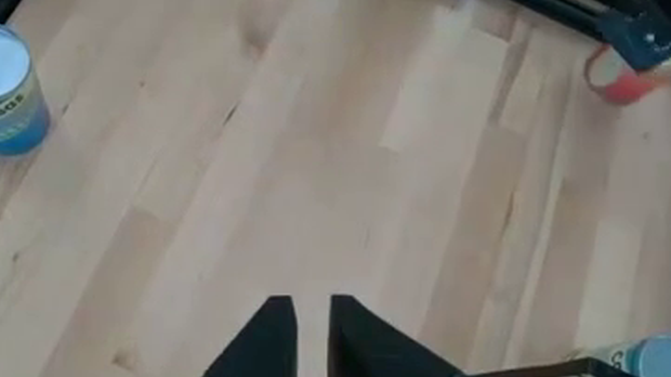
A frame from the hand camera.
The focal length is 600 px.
the point at (292, 329) distance from lens:
8.8 cm
est. distance the point at (248, 197) to the point at (573, 6):
44.7 cm
sensor-to-point at (2, 327) distance:
45.2 cm
the point at (573, 6) camera range:
73.9 cm
